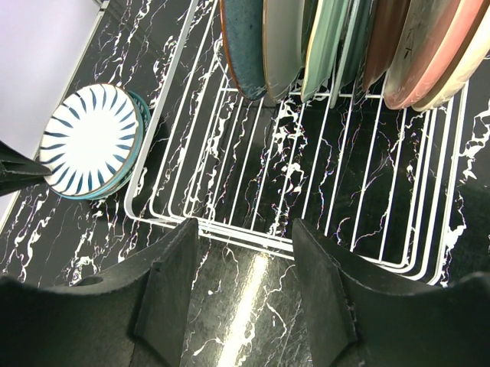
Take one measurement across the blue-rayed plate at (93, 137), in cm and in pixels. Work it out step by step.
Real size ≈ 20.7 cm
Opposite edges: (71, 198), (111, 85)
Apparent size = √((111 − 71)² + (198 − 85)²) = 120 px
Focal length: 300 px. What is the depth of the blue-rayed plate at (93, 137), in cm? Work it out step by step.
Depth = focal length × real size ÷ apparent size = 300 × 20.7 ÷ 120 = 51.8 cm
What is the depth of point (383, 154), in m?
0.356
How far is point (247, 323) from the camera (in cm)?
36.4
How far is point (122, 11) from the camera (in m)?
0.624
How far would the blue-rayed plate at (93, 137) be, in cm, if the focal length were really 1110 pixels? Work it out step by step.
Depth = focal length × real size ÷ apparent size = 1110 × 20.7 ÷ 120 = 191.5 cm
